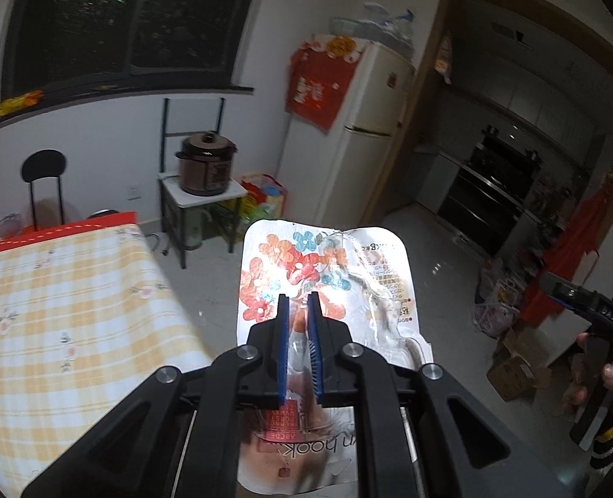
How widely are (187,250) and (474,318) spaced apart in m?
2.103

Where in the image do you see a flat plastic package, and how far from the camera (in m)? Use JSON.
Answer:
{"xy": [330, 276], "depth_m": 0.151}

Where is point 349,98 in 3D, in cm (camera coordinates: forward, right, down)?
(114.9, 22.7, -76.7)

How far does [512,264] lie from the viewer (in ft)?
6.224

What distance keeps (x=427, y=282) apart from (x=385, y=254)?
6.358 ft

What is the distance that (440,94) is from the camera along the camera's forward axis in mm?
2641

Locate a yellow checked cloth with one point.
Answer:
(45, 305)

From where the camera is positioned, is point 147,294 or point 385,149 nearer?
point 147,294

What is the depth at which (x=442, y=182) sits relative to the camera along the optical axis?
2.660 metres

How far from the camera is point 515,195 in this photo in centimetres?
227.1

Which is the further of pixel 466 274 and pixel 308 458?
pixel 466 274

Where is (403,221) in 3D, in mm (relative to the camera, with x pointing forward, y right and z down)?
(2563, 1012, -284)

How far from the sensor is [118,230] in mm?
439

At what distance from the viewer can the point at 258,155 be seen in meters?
1.684

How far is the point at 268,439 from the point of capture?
100 millimetres

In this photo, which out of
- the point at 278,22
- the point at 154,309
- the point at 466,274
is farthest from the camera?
the point at 466,274

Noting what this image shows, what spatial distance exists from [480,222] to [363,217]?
1670 mm

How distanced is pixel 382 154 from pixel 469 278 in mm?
1483

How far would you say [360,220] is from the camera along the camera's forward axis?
192.3 centimetres
